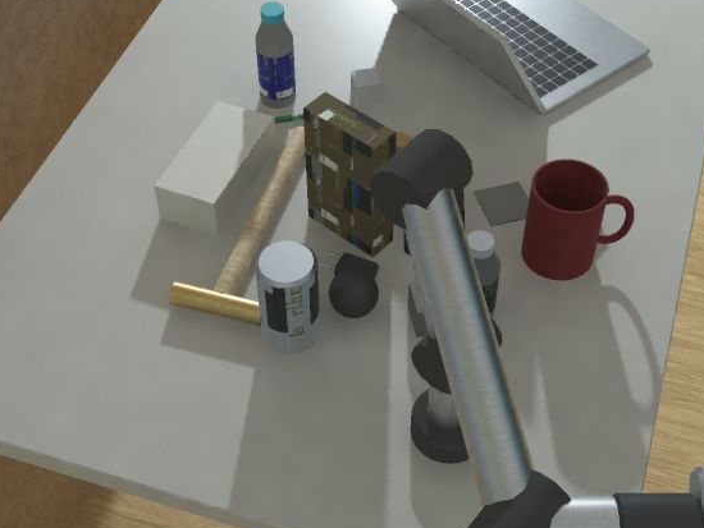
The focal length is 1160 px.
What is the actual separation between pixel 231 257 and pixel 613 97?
22.93 inches

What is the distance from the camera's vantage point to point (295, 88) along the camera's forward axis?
155.2 centimetres

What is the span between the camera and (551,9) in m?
1.674

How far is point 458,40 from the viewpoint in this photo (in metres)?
1.547

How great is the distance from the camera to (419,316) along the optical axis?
4.167 feet

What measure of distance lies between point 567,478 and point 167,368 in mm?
445

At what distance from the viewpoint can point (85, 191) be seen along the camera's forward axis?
57.22 inches

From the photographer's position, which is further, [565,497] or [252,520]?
[252,520]

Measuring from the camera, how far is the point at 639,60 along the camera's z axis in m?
1.609

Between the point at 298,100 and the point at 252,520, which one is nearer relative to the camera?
the point at 252,520

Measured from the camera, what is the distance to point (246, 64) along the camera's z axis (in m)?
1.615

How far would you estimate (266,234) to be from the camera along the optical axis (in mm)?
1403

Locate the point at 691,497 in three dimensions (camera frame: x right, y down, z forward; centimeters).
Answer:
(25.2, 17.3, 86.0)

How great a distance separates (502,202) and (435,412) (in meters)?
0.369

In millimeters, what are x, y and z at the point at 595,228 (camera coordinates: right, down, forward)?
(274, -40, 1302)

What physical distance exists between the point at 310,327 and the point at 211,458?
17.7cm

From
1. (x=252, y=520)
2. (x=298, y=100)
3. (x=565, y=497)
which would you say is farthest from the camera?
(x=298, y=100)

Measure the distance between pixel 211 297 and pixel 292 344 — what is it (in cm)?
11.2

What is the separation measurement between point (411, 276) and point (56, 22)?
25.08 inches

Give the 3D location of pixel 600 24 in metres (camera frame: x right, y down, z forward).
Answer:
(0.356, -0.342, 1.649)

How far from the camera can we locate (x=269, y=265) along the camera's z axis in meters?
1.209

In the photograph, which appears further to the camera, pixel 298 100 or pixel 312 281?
pixel 298 100

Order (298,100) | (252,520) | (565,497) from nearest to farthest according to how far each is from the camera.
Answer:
(565,497)
(252,520)
(298,100)
